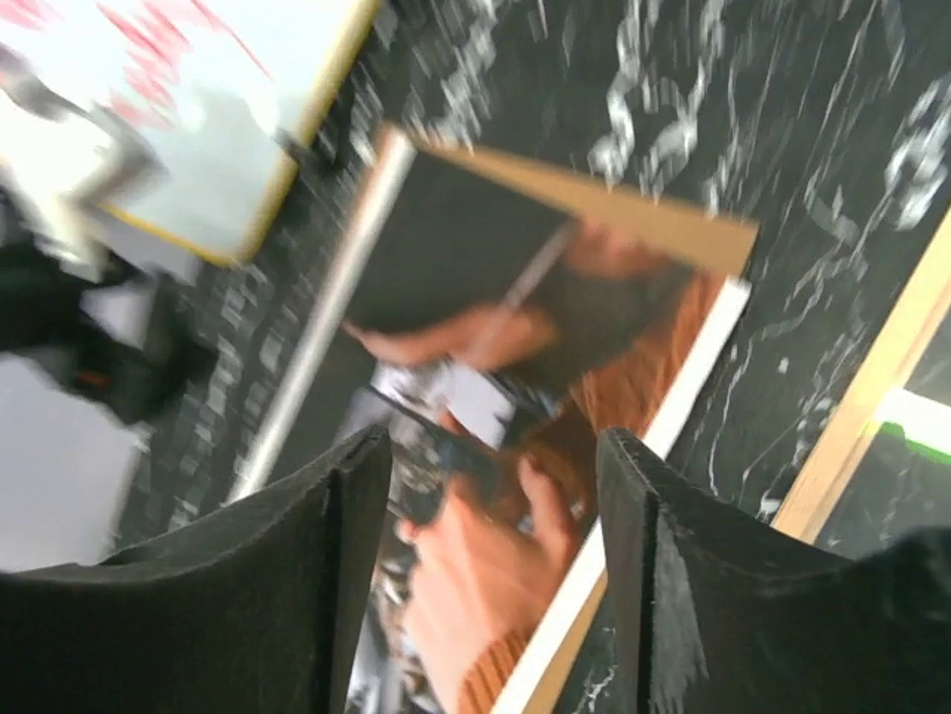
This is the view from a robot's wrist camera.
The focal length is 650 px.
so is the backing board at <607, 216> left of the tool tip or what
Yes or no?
No

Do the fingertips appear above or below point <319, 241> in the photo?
Below

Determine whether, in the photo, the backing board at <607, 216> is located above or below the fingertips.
Above

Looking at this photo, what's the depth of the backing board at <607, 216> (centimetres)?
Around 39.7 cm

